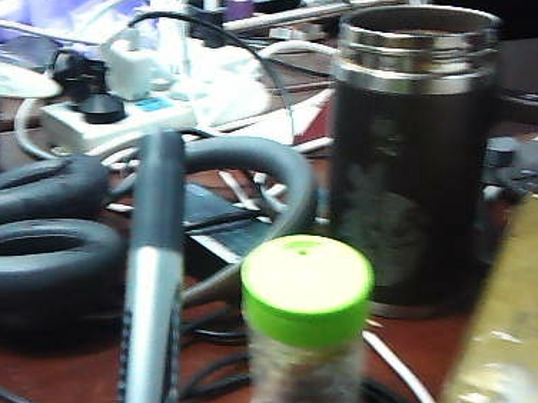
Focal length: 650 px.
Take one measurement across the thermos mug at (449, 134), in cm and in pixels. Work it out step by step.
Real span: about 15.9 cm
Edges: (443, 303), (455, 8)
Span in pixels = sqrt((455 - 443)^2 + (303 - 8)^2) = 295 px
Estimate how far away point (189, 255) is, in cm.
40.2
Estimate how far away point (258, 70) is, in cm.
67.3
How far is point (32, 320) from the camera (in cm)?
33.8
